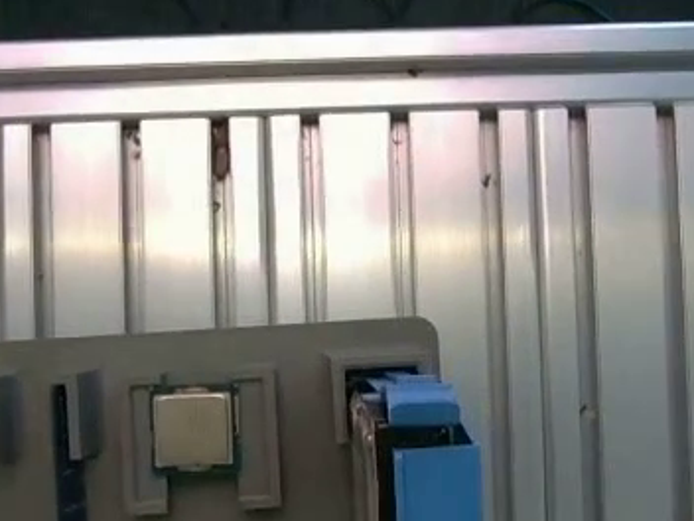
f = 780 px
### Please report the distance between the lens and the small square silver chip. A rough figure will do.
32 cm

### Grasp planning: width of the small square silver chip? A rough figure will do.
3 cm

